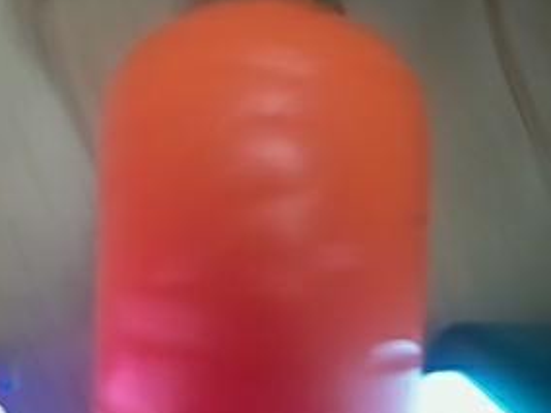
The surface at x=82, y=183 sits 88 mm from the camera.
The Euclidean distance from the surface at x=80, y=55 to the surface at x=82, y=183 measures 18 mm.
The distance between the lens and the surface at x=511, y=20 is 96 mm.
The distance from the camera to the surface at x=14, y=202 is 86 mm.
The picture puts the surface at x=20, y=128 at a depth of 86 mm.
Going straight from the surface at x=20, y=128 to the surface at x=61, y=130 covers 6 mm.
